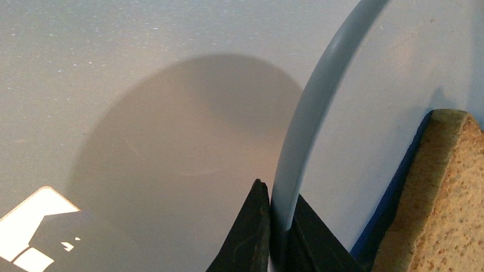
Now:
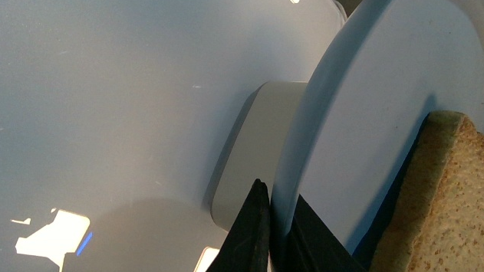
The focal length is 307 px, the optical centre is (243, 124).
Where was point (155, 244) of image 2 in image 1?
out of view
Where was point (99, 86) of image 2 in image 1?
hidden
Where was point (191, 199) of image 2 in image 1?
out of view
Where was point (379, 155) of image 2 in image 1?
moved
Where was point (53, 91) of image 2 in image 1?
hidden
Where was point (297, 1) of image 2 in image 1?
hidden
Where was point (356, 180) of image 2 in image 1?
moved
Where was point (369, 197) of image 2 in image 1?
moved
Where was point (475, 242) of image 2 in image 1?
moved
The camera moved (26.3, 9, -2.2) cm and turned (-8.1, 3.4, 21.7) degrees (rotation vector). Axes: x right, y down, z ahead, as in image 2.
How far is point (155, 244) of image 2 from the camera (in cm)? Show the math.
Same point in image 1: out of view, so can't triangulate
Depth ≈ 40.2 cm
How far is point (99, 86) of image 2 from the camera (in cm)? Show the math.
Same point in image 1: hidden, so can't triangulate
Depth ≈ 35.1 cm
